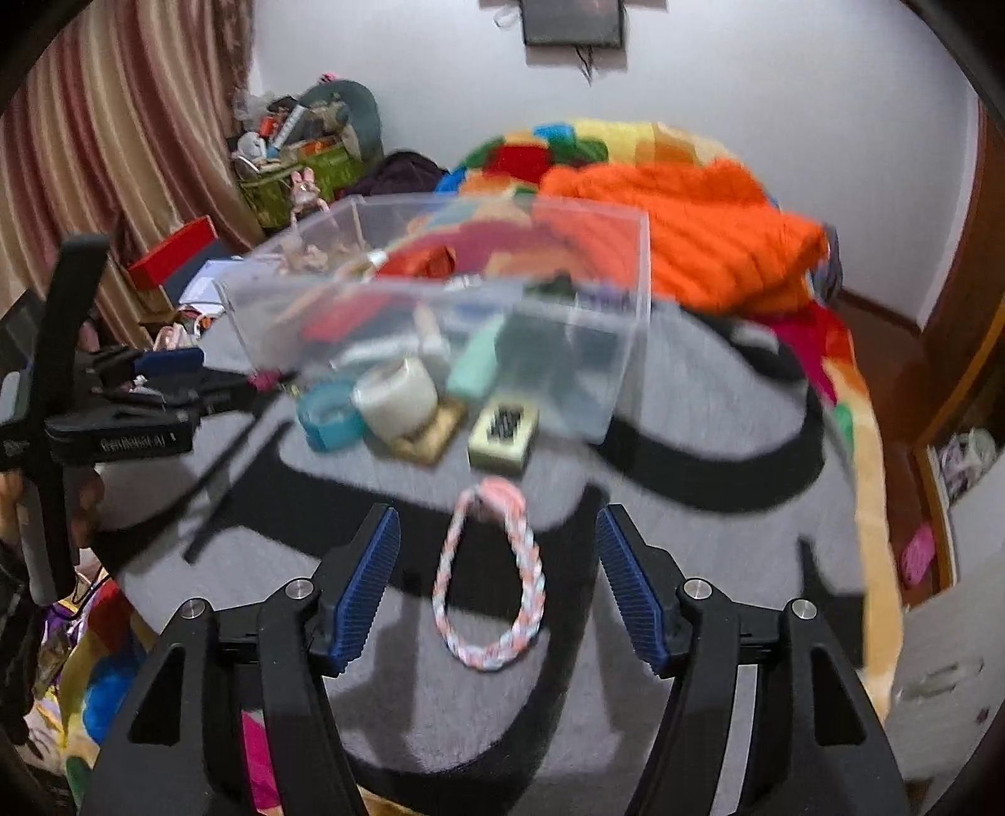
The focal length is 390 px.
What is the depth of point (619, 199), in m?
0.488
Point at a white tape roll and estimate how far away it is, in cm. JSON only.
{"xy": [396, 400], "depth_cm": 16.9}
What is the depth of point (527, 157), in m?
0.715
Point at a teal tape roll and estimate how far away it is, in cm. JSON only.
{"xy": [330, 420], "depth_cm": 18.5}
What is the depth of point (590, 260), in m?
0.274
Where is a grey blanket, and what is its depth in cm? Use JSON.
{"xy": [720, 451], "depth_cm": 18.0}
